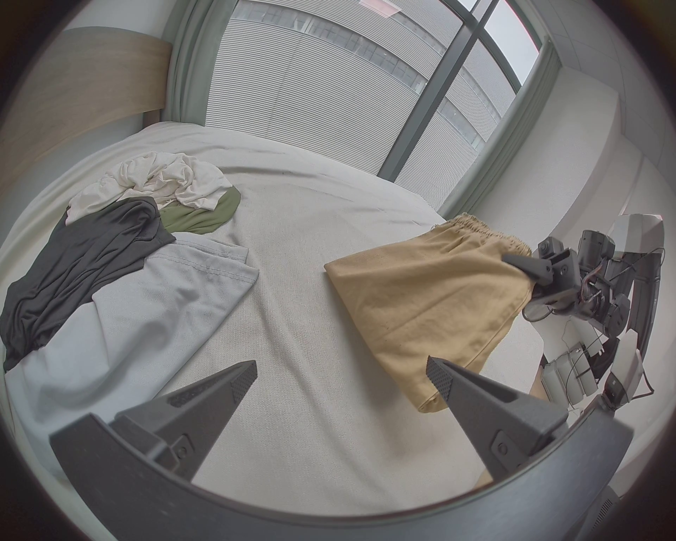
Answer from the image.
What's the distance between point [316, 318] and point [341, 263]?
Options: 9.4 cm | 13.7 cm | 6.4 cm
9.4 cm
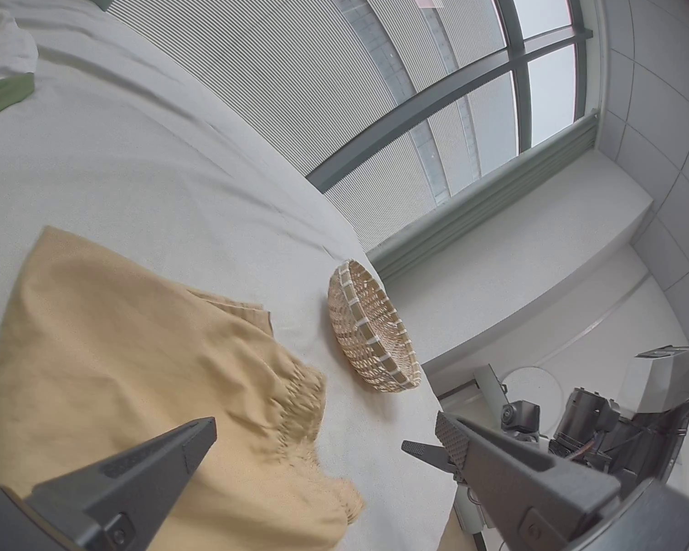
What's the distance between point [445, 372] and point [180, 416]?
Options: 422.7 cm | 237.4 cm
237.4 cm
